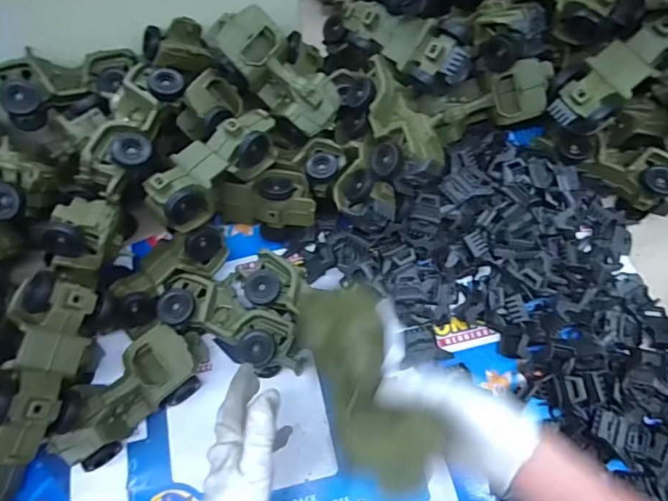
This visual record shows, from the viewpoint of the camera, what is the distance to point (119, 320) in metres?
0.54

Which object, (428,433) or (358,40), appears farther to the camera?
(358,40)

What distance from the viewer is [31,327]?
0.48m

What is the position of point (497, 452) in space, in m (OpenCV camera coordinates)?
(0.126, 0.156, 0.365)

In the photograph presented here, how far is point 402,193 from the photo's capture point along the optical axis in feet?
1.99

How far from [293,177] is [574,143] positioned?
0.39 m

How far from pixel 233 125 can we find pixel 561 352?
48.4 centimetres

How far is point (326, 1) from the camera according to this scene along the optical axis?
2.759ft

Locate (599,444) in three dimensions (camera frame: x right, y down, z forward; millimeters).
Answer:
(287, 209, 511)

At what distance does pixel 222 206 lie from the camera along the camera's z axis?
2.125 feet

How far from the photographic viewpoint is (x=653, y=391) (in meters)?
0.55

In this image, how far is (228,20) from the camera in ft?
1.88

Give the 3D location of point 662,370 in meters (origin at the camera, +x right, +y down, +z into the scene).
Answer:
(0.379, 0.138, 0.546)

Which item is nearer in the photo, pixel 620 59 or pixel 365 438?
pixel 365 438

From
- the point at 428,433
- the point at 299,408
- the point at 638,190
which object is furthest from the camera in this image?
the point at 638,190

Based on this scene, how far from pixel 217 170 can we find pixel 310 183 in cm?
13.2

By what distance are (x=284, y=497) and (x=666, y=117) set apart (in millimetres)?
705

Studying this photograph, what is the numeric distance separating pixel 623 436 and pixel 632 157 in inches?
13.99

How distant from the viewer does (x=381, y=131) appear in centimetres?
60.8

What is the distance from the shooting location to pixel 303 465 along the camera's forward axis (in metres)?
0.55

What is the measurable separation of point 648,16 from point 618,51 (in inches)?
1.88

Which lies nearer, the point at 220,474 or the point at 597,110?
the point at 220,474

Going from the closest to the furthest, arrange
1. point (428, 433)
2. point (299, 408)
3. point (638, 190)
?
point (428, 433) < point (299, 408) < point (638, 190)
